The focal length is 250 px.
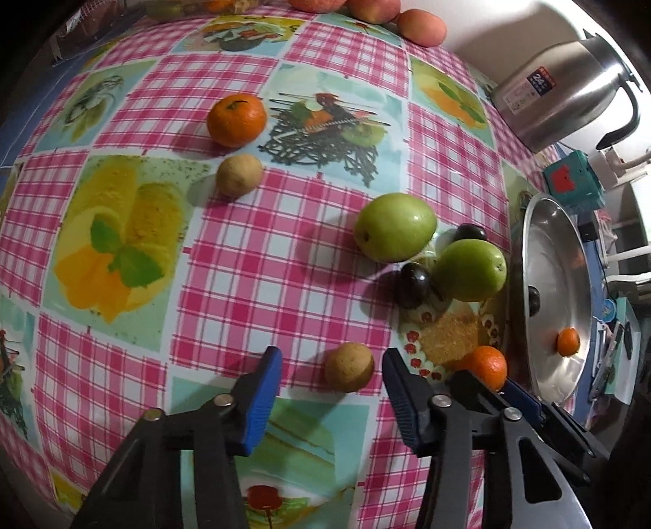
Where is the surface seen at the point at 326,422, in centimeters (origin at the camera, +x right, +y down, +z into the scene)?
(-0.2, 7.7, 12.8)

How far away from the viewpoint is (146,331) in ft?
0.354

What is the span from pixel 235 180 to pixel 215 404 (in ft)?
0.340

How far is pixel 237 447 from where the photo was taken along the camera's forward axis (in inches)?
2.36

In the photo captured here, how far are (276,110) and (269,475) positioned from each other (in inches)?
9.37

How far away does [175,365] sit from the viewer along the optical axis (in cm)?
11.0

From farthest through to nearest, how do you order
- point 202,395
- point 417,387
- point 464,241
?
point 464,241
point 202,395
point 417,387

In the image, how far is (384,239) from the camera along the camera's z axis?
117mm

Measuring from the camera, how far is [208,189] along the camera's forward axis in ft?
0.416

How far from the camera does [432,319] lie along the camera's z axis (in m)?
0.156

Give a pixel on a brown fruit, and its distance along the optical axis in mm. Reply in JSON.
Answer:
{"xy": [349, 366], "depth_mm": 115}

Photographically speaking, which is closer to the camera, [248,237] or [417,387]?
[417,387]

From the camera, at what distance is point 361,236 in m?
0.124

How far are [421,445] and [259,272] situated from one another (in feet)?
0.362

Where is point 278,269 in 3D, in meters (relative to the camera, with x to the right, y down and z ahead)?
(-0.028, -0.009, 0.133)

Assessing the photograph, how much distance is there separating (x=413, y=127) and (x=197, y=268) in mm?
199

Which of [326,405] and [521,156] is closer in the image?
[326,405]

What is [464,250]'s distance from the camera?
0.127 m
